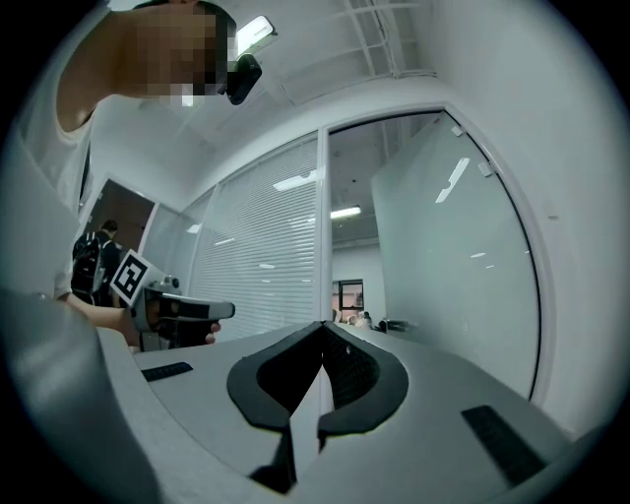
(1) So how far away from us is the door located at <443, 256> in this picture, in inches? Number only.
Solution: 17.8
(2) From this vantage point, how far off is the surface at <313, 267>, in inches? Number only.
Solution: 23.4
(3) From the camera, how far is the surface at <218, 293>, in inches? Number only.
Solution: 32.7
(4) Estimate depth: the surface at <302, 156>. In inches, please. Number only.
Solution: 33.9
